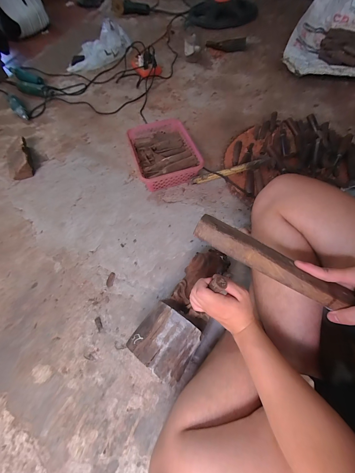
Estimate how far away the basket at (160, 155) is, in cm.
81.8
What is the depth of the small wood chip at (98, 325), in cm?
55.6
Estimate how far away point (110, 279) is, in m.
0.610
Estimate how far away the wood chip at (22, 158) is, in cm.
82.6
